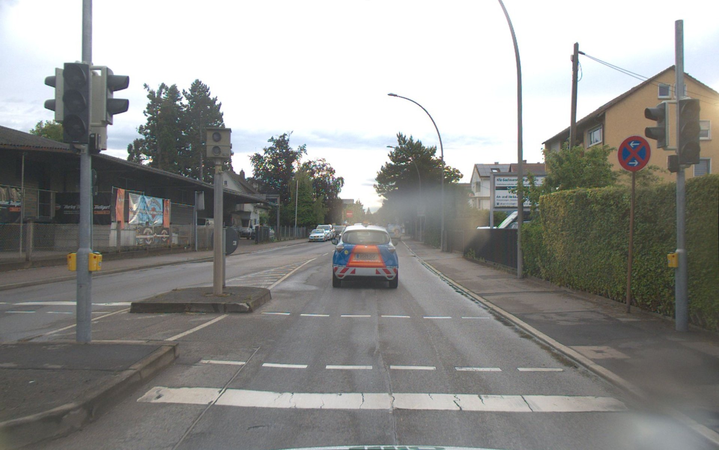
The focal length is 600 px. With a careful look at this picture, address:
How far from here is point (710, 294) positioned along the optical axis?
8342 mm

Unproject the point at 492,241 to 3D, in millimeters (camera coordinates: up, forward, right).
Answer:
(-746, 23206, 4868)

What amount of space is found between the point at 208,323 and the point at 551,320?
561cm

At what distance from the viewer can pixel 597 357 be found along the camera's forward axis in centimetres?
713

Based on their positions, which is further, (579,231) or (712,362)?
(579,231)

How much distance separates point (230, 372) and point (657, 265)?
7121mm

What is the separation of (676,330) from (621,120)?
126 ft

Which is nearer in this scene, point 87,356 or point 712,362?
point 87,356

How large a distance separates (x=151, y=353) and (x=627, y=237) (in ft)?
27.4

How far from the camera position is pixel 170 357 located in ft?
20.7

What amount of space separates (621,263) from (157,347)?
8.30 m

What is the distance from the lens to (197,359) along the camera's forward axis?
6.83m

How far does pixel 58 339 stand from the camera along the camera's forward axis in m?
8.07

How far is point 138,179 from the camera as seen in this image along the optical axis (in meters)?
35.1

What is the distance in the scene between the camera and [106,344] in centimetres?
769

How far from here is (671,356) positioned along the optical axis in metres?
7.05

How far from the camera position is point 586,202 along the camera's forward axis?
41.3ft

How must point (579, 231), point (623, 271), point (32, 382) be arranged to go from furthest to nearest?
point (579, 231) > point (623, 271) > point (32, 382)

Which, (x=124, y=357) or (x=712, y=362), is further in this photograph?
(x=712, y=362)

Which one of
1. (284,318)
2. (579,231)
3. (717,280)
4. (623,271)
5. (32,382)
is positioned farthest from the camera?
(579,231)

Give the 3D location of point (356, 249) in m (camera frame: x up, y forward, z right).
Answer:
(-0.66, 14.85, -0.21)

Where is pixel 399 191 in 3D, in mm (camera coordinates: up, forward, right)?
(3552, 74455, 4176)

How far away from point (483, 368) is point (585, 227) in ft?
22.8
